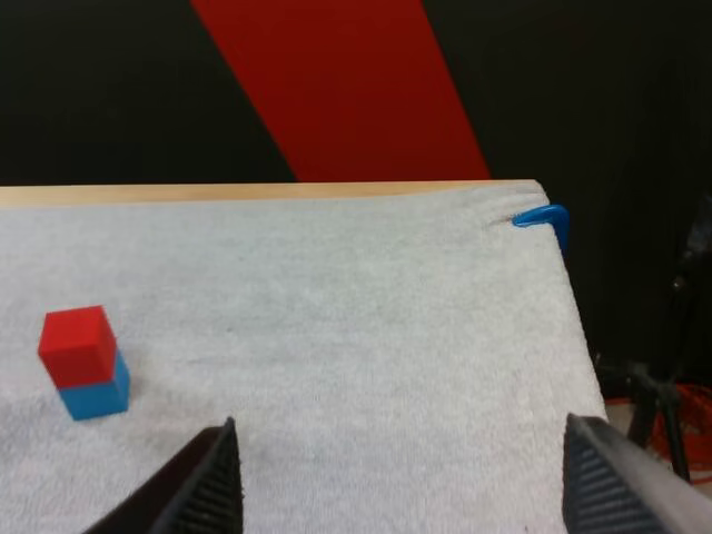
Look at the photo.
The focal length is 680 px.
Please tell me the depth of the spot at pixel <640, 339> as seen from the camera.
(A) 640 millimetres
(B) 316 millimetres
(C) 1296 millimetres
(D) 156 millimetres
C
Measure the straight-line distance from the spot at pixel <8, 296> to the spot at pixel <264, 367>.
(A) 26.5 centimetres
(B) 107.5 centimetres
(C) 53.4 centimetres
A
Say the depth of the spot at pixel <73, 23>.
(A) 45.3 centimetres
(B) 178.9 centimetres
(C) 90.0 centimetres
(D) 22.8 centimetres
C
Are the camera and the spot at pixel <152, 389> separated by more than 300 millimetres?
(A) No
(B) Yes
B
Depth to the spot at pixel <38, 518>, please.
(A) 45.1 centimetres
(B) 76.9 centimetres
A
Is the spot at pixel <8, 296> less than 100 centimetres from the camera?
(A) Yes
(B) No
A
